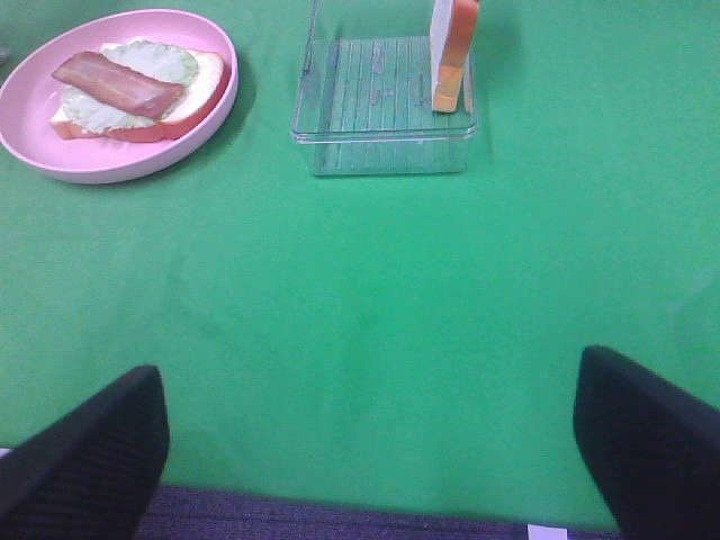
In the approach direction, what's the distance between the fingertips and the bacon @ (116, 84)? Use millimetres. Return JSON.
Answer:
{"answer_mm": 385}
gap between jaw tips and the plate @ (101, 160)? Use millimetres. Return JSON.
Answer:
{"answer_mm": 410}
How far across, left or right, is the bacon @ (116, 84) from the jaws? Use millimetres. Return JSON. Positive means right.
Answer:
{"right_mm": -191}
